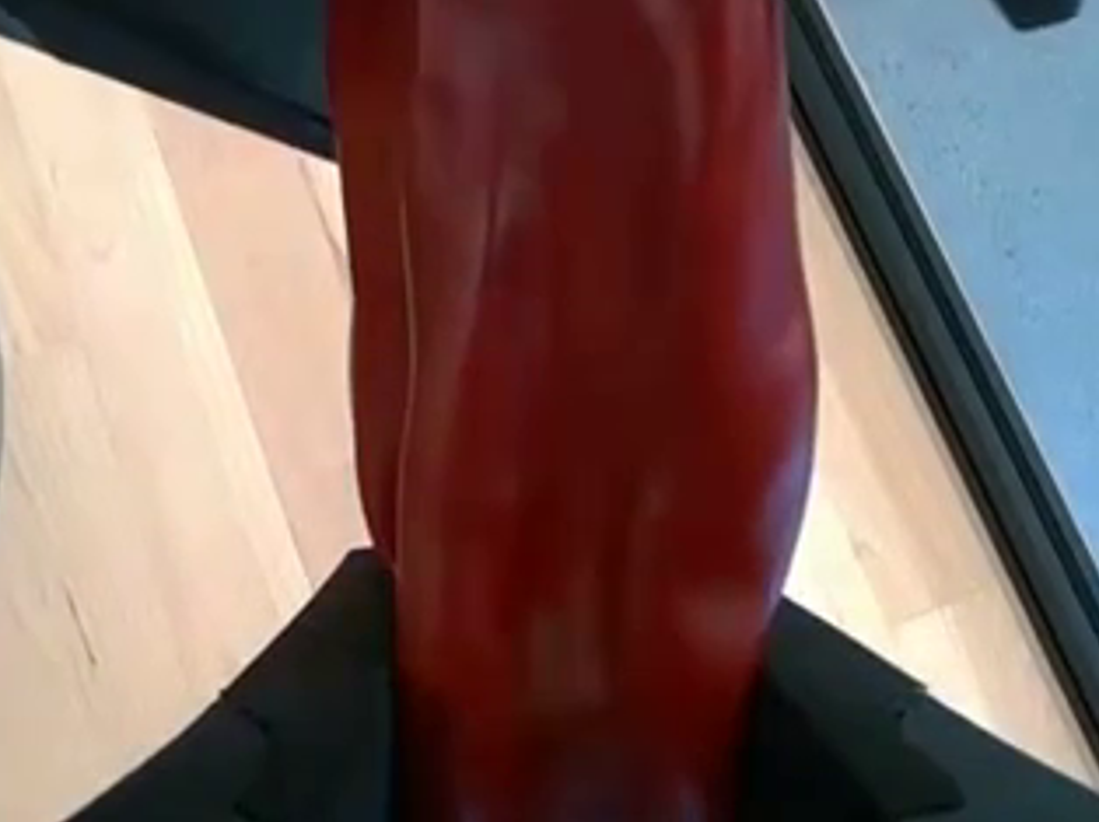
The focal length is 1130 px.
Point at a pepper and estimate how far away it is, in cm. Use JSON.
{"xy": [558, 78], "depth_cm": 7.3}
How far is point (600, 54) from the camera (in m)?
0.073
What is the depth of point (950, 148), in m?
1.412
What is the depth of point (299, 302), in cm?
39.8
